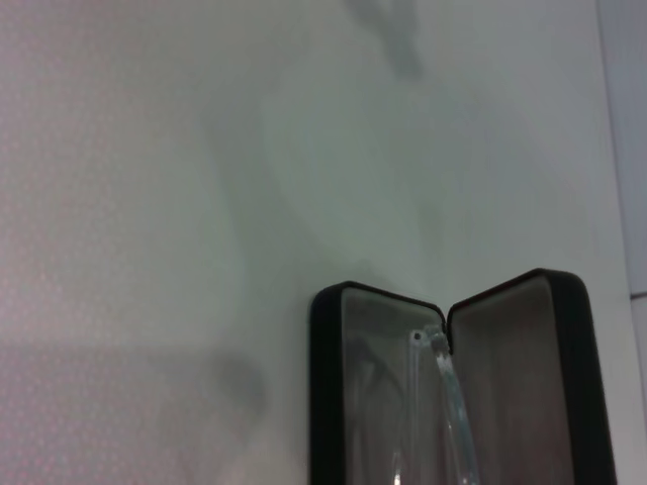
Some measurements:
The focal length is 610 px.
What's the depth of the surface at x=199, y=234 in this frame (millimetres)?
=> About 193 mm from the camera.
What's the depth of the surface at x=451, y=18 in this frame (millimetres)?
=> About 364 mm from the camera.
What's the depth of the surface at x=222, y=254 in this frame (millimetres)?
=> About 197 mm from the camera.
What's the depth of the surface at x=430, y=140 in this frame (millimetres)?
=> About 310 mm from the camera.
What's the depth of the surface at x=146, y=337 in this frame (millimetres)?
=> About 171 mm from the camera.
